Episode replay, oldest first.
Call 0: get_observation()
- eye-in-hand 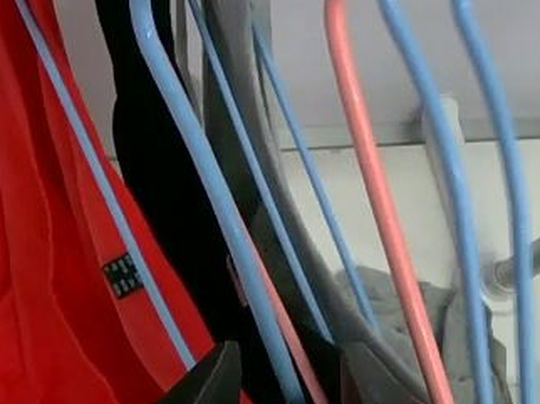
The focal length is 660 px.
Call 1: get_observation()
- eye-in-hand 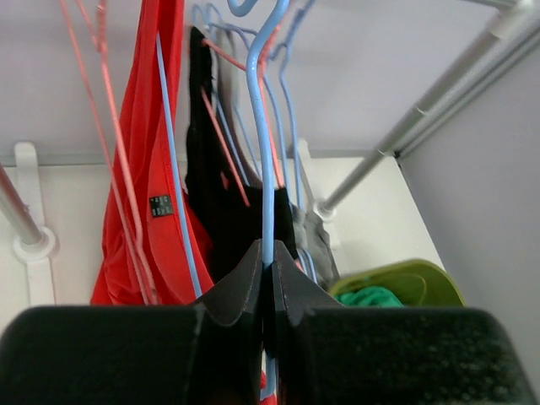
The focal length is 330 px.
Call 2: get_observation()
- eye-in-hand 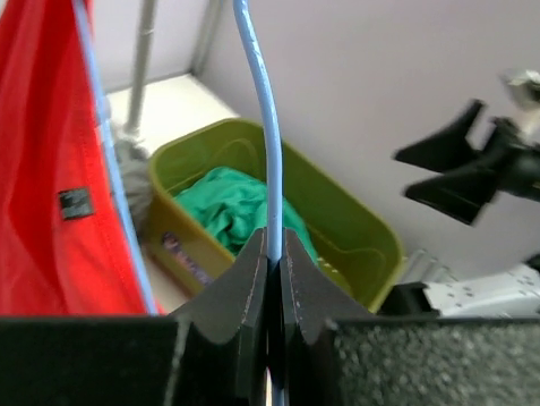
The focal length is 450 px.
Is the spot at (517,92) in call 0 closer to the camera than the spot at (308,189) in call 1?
Yes

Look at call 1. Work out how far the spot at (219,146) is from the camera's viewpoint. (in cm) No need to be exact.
39 cm

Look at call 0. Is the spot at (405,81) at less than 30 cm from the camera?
No

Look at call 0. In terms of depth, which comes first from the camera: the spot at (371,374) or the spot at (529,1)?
The spot at (371,374)

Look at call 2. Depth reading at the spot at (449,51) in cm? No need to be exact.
80 cm

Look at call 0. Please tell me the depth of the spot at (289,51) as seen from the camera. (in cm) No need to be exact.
51 cm

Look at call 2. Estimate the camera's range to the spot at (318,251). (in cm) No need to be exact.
83 cm

